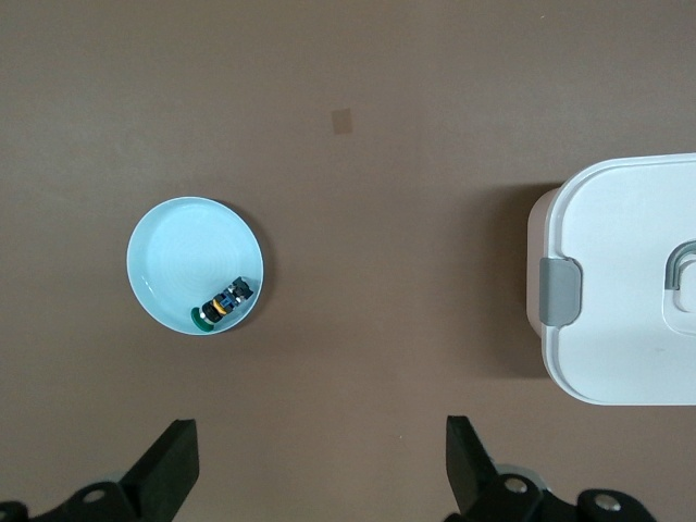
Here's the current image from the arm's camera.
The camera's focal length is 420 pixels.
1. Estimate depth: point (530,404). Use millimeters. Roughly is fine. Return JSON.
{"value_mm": 565}
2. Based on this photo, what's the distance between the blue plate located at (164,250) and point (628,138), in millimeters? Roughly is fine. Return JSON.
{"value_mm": 601}
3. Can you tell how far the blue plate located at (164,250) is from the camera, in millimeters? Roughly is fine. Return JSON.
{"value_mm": 563}
